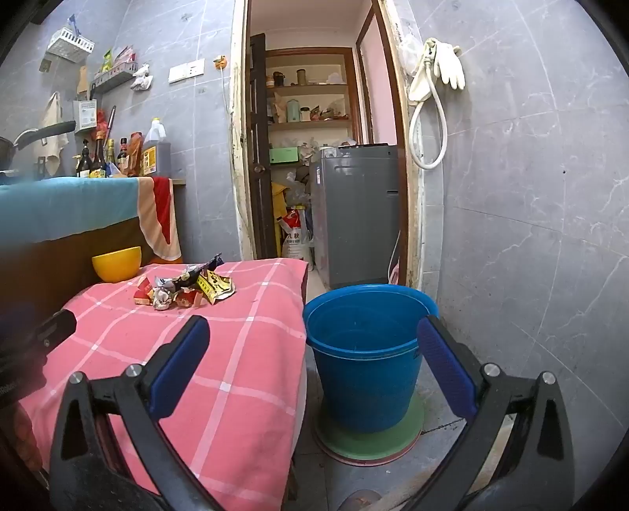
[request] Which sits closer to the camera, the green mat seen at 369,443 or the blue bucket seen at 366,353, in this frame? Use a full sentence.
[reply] Depth-wise, of the green mat seen at 369,443 and the blue bucket seen at 366,353, the nearer is the blue bucket.
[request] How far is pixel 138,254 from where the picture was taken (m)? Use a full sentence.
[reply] Pixel 138,254 appears at a camera distance of 0.458 meters.
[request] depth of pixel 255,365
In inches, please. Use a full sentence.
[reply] The estimated depth of pixel 255,365 from the camera is 8.6 inches.
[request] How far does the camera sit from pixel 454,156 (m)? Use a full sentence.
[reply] Pixel 454,156 lies at roughly 0.754 meters from the camera.
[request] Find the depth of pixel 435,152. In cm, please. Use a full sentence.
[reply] In this image, the depth of pixel 435,152 is roughly 84.1 centimeters.
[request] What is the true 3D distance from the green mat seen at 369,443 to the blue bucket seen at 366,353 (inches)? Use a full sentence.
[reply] The 3D distance between the green mat seen at 369,443 and the blue bucket seen at 366,353 comes to 12.5 inches.
